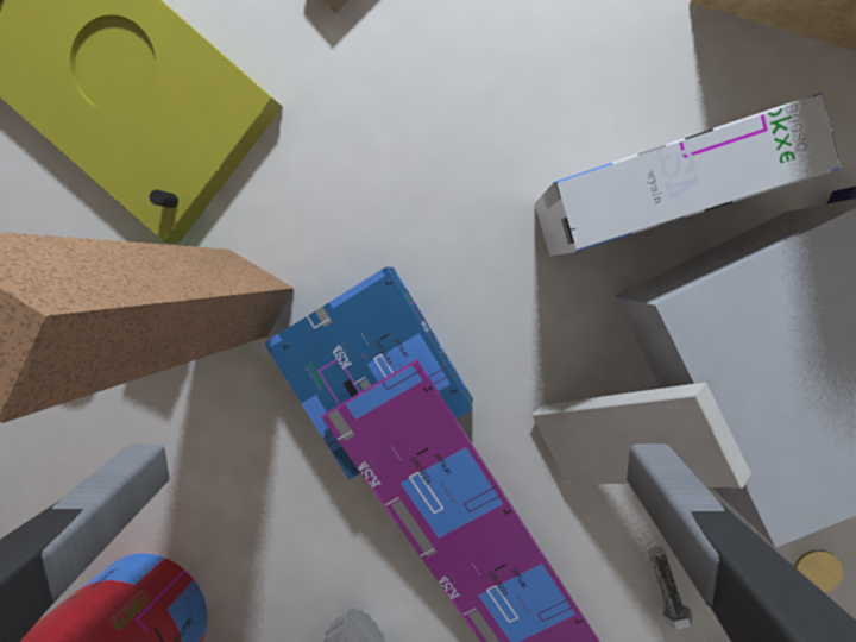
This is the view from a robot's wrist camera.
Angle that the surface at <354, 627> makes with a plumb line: 0°
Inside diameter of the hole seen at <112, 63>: 4.6 centimetres
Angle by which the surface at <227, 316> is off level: 90°
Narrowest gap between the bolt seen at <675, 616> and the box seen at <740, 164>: 16.1 centimetres
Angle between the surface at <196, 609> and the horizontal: 89°
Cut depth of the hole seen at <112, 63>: 0.4 centimetres
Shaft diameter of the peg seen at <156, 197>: 0.8 centimetres
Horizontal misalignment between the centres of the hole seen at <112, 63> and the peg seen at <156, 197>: 7.3 centimetres
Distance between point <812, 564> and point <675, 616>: 7.4 centimetres
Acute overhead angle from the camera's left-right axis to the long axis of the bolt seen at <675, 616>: 71°
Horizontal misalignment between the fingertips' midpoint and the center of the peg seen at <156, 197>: 15.8 centimetres
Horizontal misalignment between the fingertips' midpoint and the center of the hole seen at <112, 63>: 21.9 centimetres
